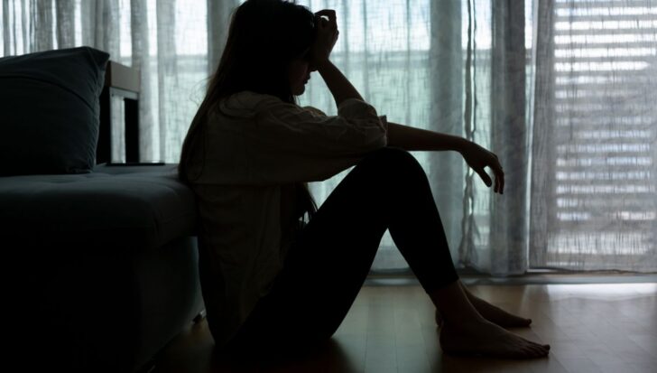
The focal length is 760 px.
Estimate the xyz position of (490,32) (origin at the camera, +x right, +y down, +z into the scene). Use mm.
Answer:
(574, -547, 2678)

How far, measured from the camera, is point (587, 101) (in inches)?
105

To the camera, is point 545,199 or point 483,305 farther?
point 545,199

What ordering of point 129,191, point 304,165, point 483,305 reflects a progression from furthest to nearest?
1. point 483,305
2. point 304,165
3. point 129,191

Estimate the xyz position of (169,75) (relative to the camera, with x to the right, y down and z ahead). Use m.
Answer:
(-0.60, -0.42, 2.83)

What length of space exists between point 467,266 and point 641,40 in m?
1.00

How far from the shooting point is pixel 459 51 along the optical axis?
2.71m

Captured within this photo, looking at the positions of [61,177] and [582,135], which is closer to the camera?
[61,177]

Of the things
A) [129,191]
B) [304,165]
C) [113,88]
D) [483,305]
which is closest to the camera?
[129,191]

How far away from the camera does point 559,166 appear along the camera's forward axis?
2689 millimetres

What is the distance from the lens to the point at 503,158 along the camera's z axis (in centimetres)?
270

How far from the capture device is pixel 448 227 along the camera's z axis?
2742 mm

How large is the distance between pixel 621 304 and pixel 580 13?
103 cm

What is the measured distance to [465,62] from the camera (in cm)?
270

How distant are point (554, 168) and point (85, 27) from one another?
5.97ft

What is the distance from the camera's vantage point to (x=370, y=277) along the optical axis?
2756 millimetres

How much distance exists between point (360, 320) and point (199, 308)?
466mm

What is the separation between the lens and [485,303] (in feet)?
6.15

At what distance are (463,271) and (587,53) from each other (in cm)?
89

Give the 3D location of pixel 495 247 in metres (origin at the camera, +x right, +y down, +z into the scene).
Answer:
(0.60, 0.22, 2.71)

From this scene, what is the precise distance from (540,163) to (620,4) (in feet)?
2.03

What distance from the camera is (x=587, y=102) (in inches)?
105
